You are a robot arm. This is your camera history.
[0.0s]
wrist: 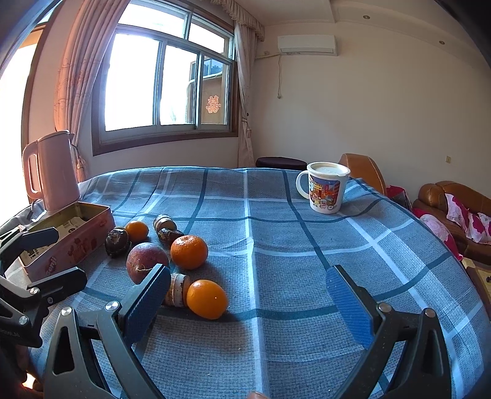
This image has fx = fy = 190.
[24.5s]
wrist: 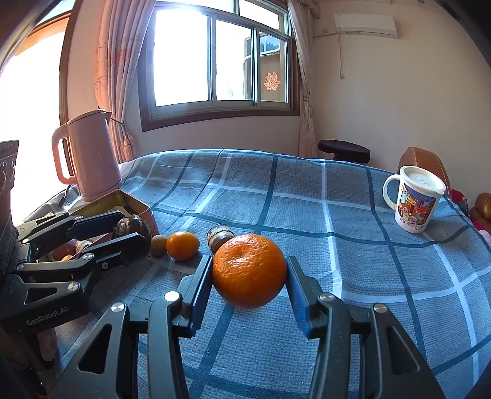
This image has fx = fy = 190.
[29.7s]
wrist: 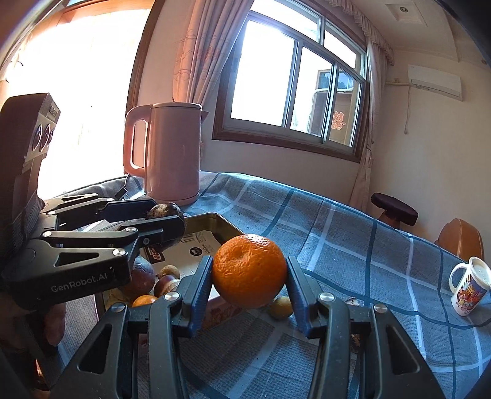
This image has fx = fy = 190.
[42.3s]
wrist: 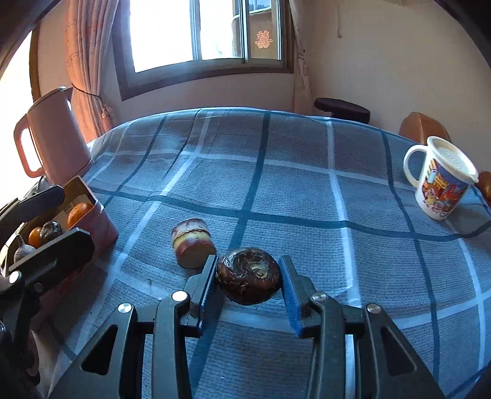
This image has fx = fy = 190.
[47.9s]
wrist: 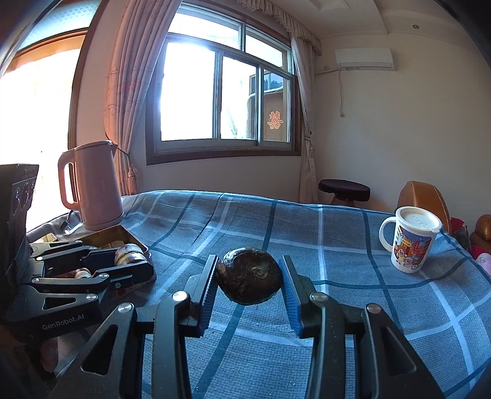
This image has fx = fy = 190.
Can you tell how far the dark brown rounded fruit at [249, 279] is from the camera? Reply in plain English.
I'd say 3.9 in.
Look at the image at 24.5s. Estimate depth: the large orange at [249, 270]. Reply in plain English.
The large orange at [249, 270] sits about 3.8 in away.
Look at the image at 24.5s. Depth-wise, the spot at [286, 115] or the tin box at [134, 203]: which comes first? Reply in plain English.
That's the tin box at [134, 203].
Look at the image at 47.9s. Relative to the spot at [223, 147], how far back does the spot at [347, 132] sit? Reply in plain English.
Close to 19.1 in.
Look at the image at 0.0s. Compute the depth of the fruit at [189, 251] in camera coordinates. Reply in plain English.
The fruit at [189, 251] sits about 8.3 in away.
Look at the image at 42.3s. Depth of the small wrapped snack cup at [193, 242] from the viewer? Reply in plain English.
It's about 5.4 in away.
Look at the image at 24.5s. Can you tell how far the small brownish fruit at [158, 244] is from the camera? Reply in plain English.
8.5 in from the camera.
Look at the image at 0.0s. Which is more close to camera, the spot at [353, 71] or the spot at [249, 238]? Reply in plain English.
The spot at [249, 238] is nearer.
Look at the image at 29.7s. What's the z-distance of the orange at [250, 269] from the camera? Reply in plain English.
That's 3.8 in.
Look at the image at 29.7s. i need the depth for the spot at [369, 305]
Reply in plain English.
Maybe 8.1 in.
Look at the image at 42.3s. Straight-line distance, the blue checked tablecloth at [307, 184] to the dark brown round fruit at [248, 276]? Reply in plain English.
About 6.7 in, straight-line.
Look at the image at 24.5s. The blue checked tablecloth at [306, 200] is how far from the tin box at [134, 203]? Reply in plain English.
Straight line: 12.0 in.
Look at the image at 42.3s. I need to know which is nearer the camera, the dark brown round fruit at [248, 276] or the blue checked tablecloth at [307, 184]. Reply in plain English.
the dark brown round fruit
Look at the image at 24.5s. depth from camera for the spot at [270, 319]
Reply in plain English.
The spot at [270, 319] sits about 6.0 in away.
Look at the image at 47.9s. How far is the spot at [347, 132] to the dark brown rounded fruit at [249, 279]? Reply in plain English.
Roughly 100.1 in.
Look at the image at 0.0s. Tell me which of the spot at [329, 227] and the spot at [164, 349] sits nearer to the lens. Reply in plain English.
The spot at [164, 349], it seems.
